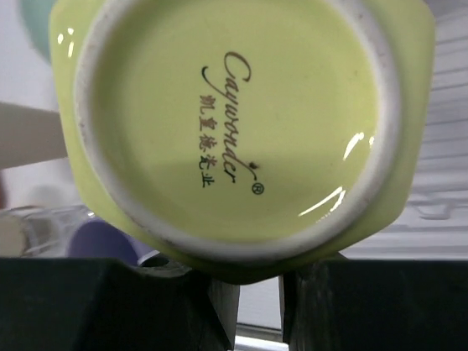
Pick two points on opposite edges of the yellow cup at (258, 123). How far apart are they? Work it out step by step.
Real size ≈ 7.6 cm
Edge pixels: (62, 123), (423, 123)
Size in the image = 423 - 62 = 361 px
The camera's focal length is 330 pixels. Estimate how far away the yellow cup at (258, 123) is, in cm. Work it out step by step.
Depth = focal length * real size / size in the image = 330 * 7.6 / 361 = 6.9 cm
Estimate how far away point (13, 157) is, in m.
0.35
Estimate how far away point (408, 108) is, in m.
0.07
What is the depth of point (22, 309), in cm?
3.1
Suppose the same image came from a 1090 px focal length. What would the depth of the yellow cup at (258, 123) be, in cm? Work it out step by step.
Depth = focal length * real size / size in the image = 1090 * 7.6 / 361 = 22.9 cm
